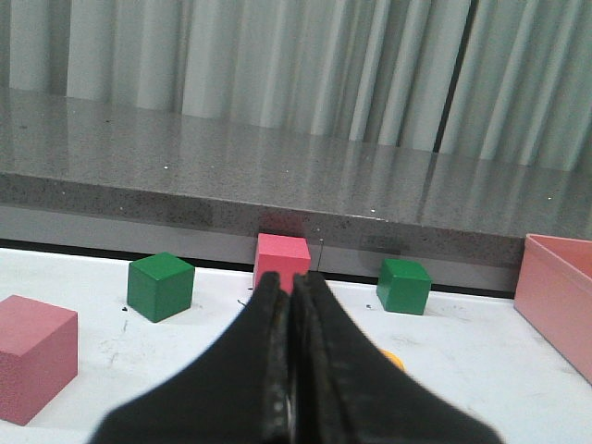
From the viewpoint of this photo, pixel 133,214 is 56.5 cm away.
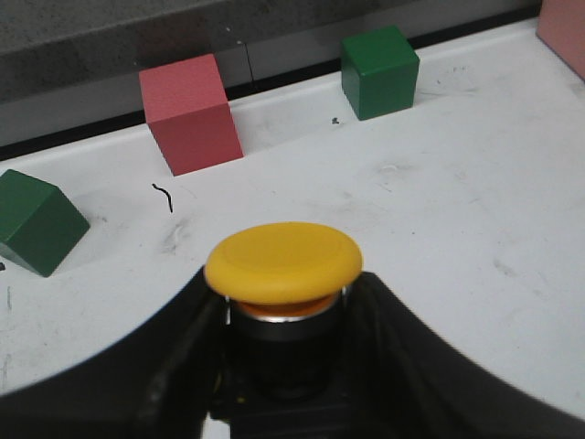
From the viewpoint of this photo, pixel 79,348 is 28.7 cm away.
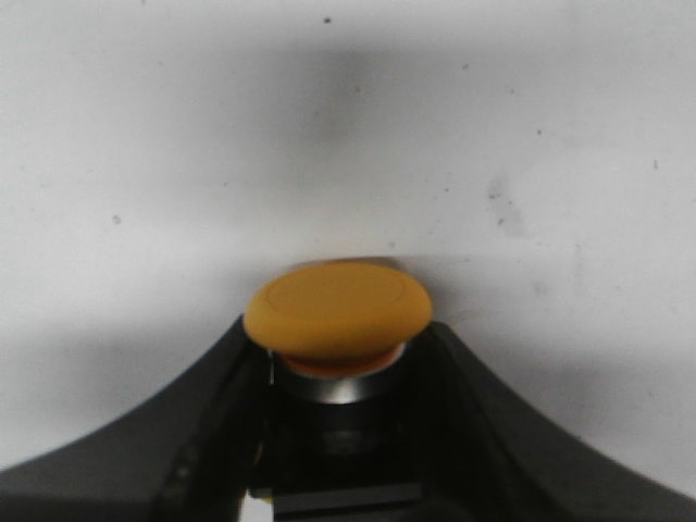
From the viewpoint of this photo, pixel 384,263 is 13.0 cm away.
